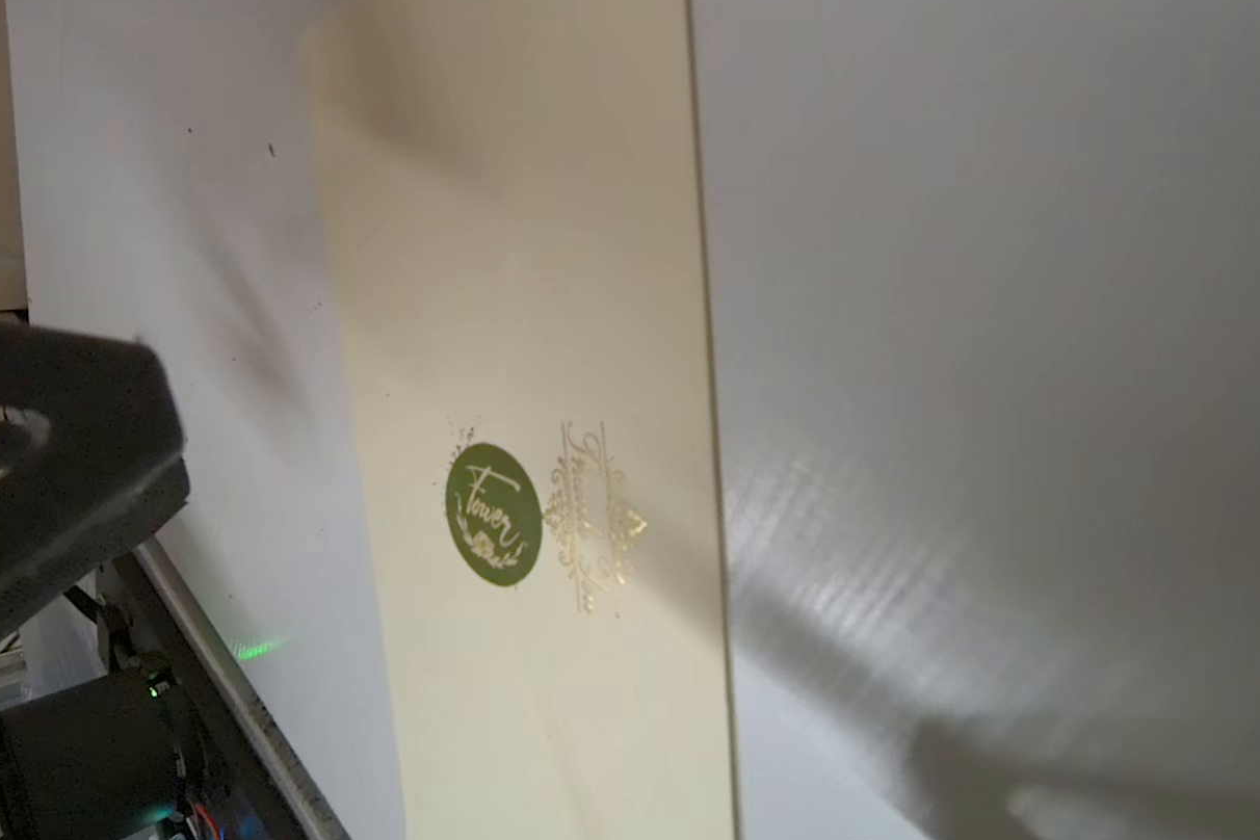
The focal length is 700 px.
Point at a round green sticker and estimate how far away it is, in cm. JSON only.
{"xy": [492, 495], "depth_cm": 15.5}
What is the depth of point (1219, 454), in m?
0.076
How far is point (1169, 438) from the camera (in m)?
0.078
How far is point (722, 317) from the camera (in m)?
0.111
